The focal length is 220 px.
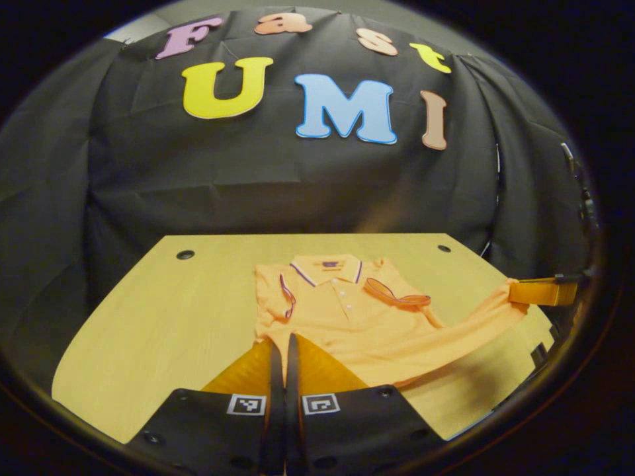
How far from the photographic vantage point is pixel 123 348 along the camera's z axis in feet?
0.628

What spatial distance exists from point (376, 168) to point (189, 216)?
0.698 meters

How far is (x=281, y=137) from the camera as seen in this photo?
0.612 m

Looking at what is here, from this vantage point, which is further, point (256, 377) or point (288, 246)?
point (288, 246)

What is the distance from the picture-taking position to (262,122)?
1.885 feet

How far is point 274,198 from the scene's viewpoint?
2.256ft

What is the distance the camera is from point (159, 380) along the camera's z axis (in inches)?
6.70

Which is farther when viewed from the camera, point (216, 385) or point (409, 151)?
point (409, 151)

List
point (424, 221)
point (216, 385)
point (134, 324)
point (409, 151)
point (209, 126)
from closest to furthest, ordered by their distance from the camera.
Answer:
point (216, 385), point (134, 324), point (209, 126), point (409, 151), point (424, 221)

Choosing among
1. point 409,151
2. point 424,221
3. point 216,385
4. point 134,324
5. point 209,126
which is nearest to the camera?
point 216,385

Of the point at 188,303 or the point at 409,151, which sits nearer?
the point at 188,303

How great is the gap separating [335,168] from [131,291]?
712mm

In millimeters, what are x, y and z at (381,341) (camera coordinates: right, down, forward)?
(115, 195, 308)

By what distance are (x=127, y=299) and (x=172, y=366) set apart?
0.233 m

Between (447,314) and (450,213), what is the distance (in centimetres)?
65.1

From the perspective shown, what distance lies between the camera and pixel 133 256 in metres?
0.688

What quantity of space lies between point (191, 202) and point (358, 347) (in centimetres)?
71.2

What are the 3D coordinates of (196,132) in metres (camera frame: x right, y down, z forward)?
(-0.385, -0.412, 0.541)

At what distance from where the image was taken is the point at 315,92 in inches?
21.23

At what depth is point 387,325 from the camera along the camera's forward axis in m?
0.343

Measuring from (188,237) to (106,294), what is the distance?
0.648 m

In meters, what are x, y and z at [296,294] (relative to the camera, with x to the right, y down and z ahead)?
(-0.040, 0.131, 0.416)

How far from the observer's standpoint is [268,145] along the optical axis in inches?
24.21
